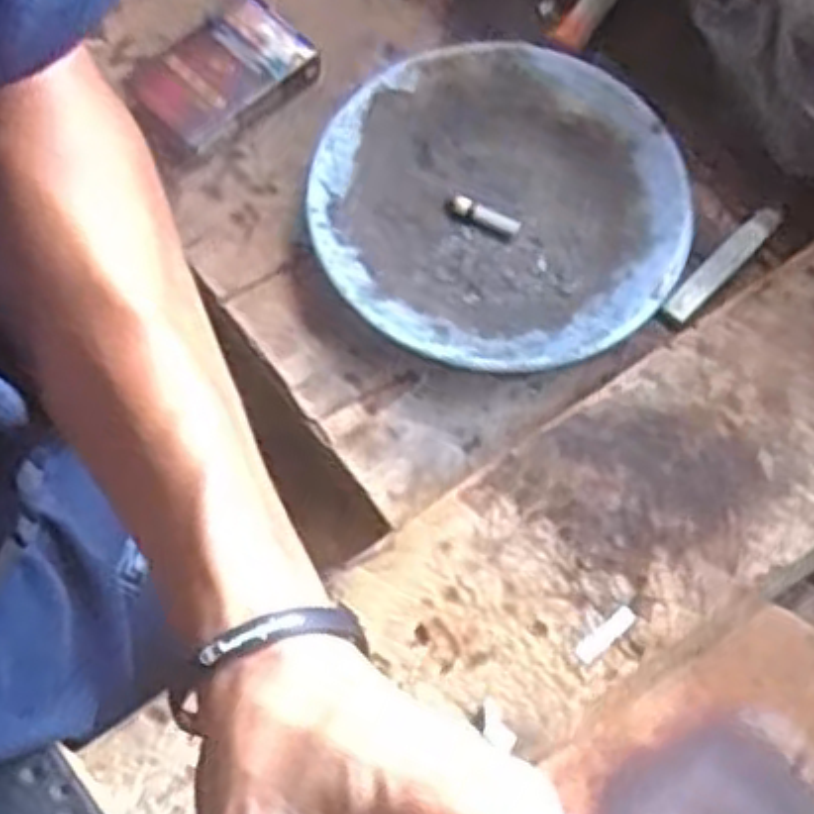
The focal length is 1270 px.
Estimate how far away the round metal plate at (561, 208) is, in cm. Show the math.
Endpoints: (302, 208), (694, 208)
True size ≈ 20.8 cm
Size in pixels = 694 - 302 = 392 px
Depth = focal length × true size / size in pixels = 1270 × 20.8 / 392 = 67.4 cm
